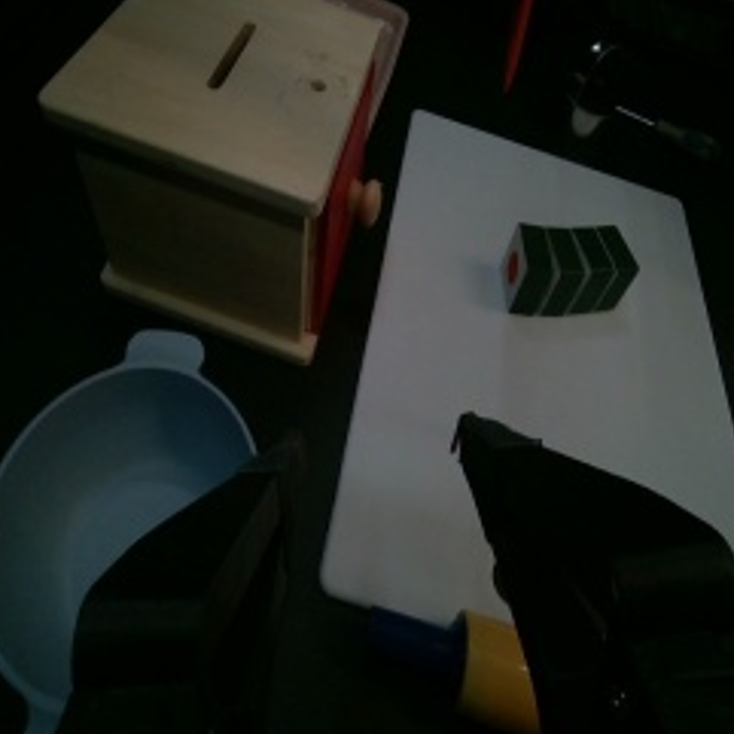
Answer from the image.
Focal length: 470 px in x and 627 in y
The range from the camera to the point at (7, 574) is 22 centimetres.
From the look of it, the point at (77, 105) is 26 centimetres from the camera.
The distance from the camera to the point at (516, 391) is 34 centimetres.
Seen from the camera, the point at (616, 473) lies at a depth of 32 centimetres.
